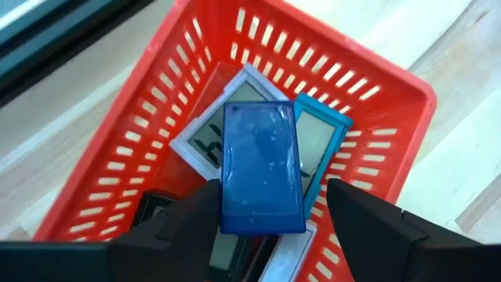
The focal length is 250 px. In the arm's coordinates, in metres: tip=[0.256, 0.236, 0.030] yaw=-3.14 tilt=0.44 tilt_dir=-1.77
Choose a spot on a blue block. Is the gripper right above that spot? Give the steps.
Blue block: at (261, 168)
Going straight down, the gripper lands at: (276, 187)
Gap right in the picture ≈ -0.007 m
Gap up in the picture ≈ 0.008 m
Picture right, in the arm's axes = (cos(yaw), sin(yaw)) = (cos(-3.14), sin(-3.14)) = (-1.000, -0.002)
Picture up, in the arm's axes = (-sin(yaw), cos(yaw)) = (0.002, -1.000)
Move = gap right × picture right + gap up × picture up = -0.007 × (-1.000, -0.002) + 0.008 × (0.002, -1.000) = (0.007, -0.008) m
Target = tip + move = (0.256, 0.236) + (0.007, -0.008) = (0.263, 0.228) m
Distance to move = √(0.007² + (-0.008)²) = 0.011 m
Lined up (within 0.02 m)? 0.011 < 0.02, so yes
